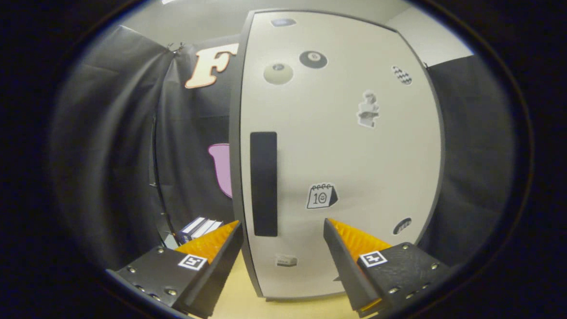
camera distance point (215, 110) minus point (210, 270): 66.5cm
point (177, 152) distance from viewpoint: 72.8cm
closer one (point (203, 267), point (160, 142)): point (203, 267)
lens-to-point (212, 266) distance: 6.6cm
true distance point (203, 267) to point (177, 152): 86.5cm
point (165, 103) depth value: 70.0cm
